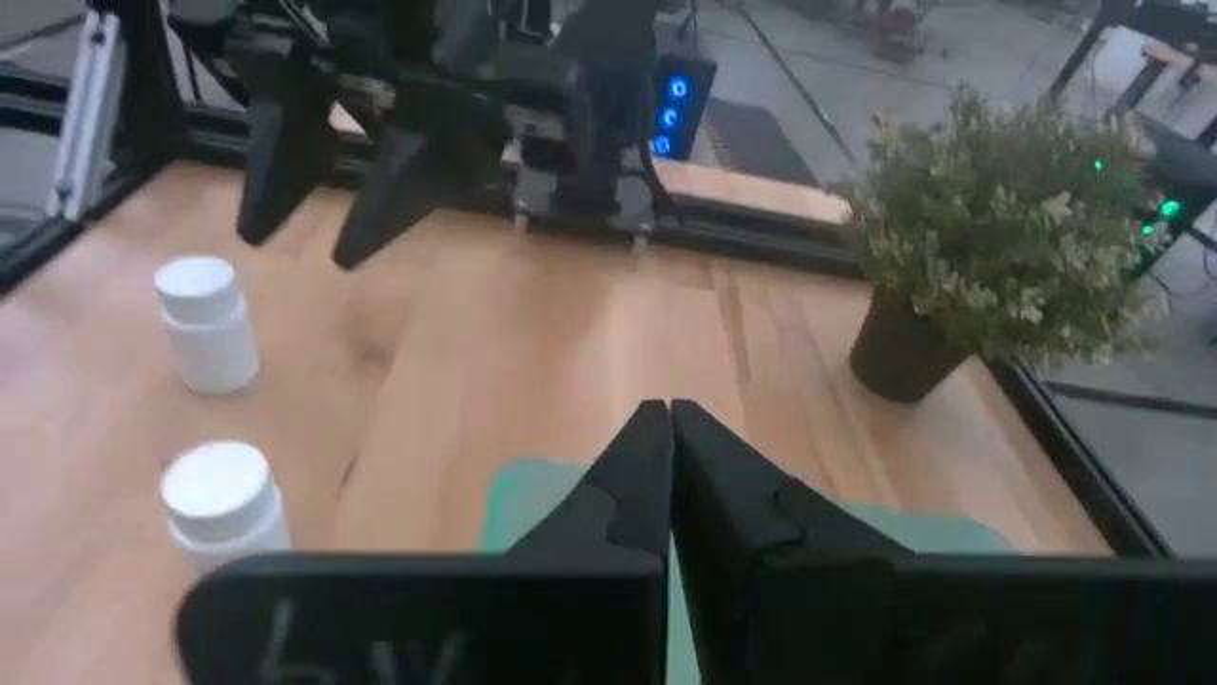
Which lies at the greater depth: the bottle seen at (x=204, y=313) or the round cap seen at (x=217, y=484)?
Answer: the bottle
How long is the bottle seen at (x=204, y=313)?
Answer: 76 mm
